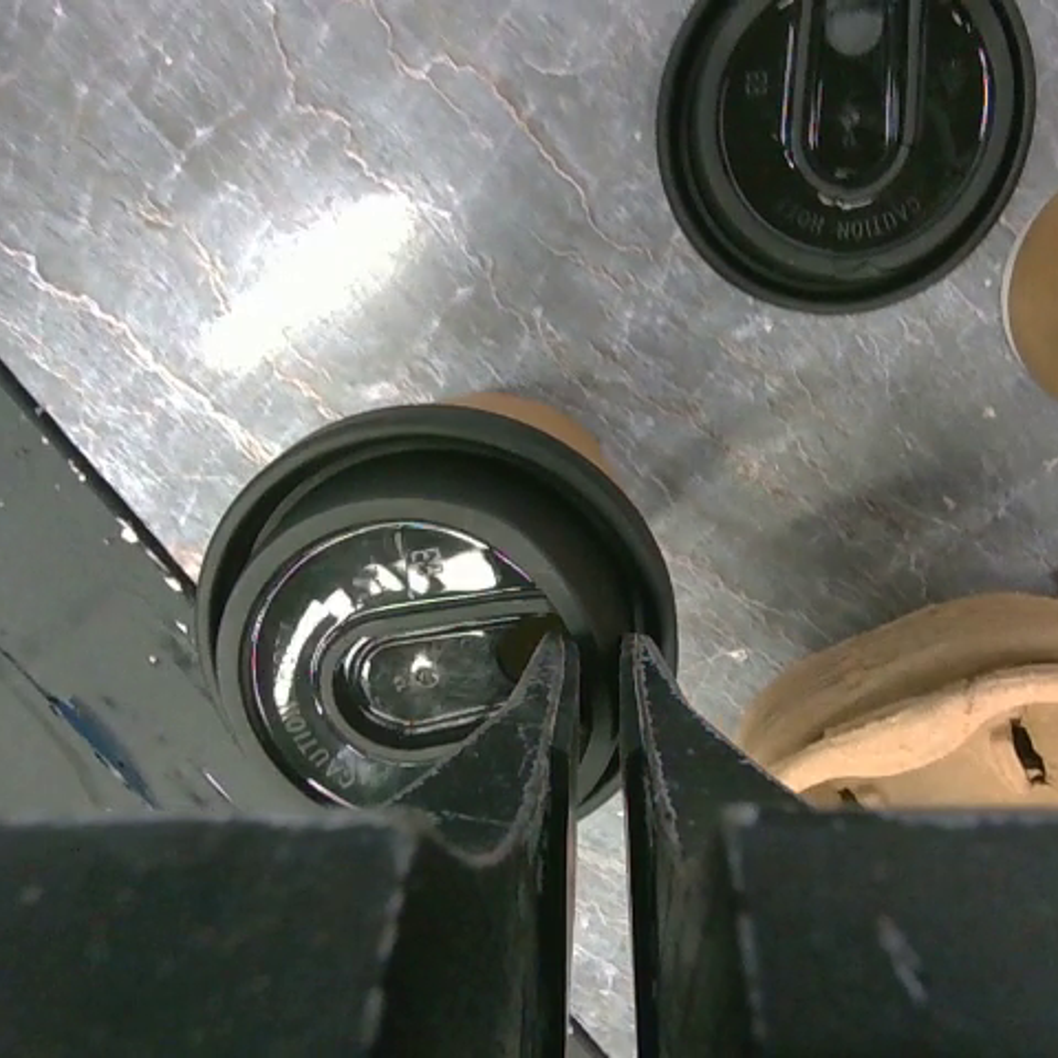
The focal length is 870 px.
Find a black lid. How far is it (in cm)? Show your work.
Pixel: (845, 137)
Edge pixels: (660, 156), (1026, 156)
Size in the image = 1026 - 660 = 366 px
Real size ≈ 8.6 cm
Distance = focal length · real size / size in the image = 870 · 8.6 / 366 = 20.4 cm
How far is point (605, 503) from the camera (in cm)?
15.1
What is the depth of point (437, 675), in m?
0.15
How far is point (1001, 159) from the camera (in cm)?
20.0
